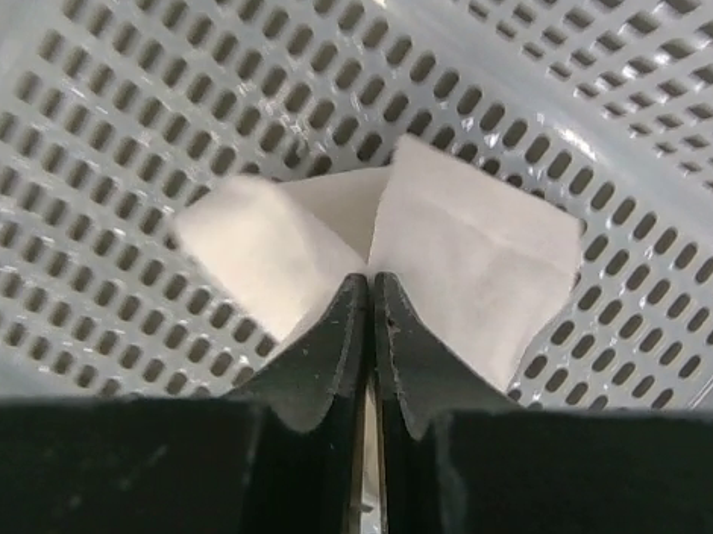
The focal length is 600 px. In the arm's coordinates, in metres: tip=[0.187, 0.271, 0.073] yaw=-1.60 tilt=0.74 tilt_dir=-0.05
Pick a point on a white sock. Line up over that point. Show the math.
White sock: at (487, 263)
Spot straight below the gripper: (371, 241)
Error right in the image ~ 0.034 m
Error up in the image ~ 0.000 m
Image right, in the arm's axes = (cos(yaw), sin(yaw)) = (cos(-1.60), sin(-1.60)) = (-0.029, -1.000)
Image up, in the arm's axes = (-sin(yaw), cos(yaw)) = (1.000, -0.029)
Move = error right * image right + error up * image up = 0.034 * (-0.029, -1.000) + 0.000 * (1.000, -0.029) = (-0.001, -0.034) m
New position = tip + move = (0.187, 0.271) + (-0.001, -0.034) = (0.186, 0.237) m
Distance to move = sqrt((-0.001)**2 + (-0.034)**2) = 0.034 m
Lined up already (within 0.02 m)? 0.034 >= 0.02, so no
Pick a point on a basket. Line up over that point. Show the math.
Basket: at (100, 18)
Spot straight below the gripper: (371, 241)
Error right in the image ~ -0.088 m
Error up in the image ~ 0.074 m
Image right, in the arm's axes = (cos(yaw), sin(yaw)) = (cos(-1.60), sin(-1.60)) = (-0.029, -1.000)
Image up, in the arm's axes = (-sin(yaw), cos(yaw)) = (1.000, -0.029)
Move = error right * image right + error up * image up = -0.088 * (-0.029, -1.000) + 0.074 * (1.000, -0.029) = (0.077, 0.086) m
New position = tip + move = (0.187, 0.271) + (0.077, 0.086) = (0.264, 0.357) m
Distance to move = sqrt(0.077**2 + 0.086**2) = 0.115 m
Lined up already (within 0.02 m)? 0.115 >= 0.02, so no
